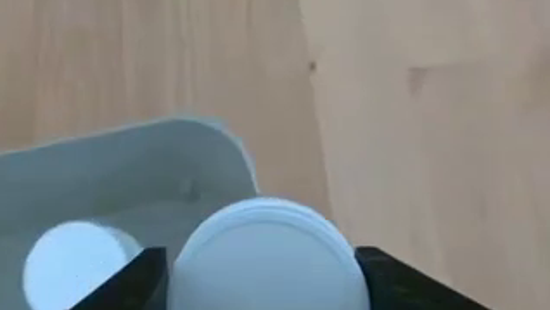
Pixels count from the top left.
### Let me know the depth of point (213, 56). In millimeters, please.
about 286 mm

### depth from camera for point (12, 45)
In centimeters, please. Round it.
about 28 cm

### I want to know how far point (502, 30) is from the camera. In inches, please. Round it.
about 12 in

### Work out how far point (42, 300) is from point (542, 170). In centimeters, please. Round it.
about 23 cm

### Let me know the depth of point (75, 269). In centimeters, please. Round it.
about 17 cm

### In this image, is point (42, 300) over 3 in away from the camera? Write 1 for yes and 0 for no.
1

